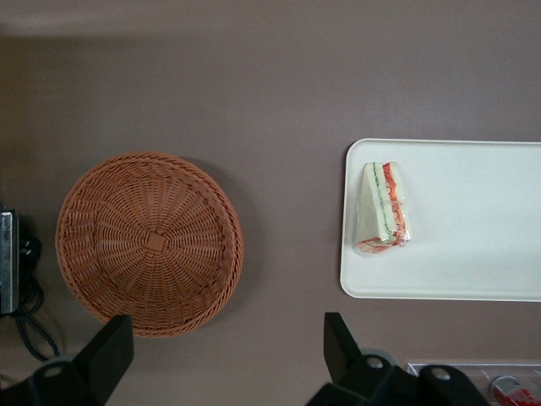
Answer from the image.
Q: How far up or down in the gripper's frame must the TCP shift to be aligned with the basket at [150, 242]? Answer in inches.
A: Down: 2.7 inches.
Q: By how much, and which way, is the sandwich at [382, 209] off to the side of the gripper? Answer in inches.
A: Right: 6.8 inches.
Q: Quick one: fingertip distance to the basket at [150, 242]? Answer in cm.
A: Around 42.4 centimetres.
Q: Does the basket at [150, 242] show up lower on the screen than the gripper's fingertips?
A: No.
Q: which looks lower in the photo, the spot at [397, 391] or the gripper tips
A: The spot at [397, 391].
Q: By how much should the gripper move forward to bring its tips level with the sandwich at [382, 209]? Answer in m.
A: Around 0.314 metres.
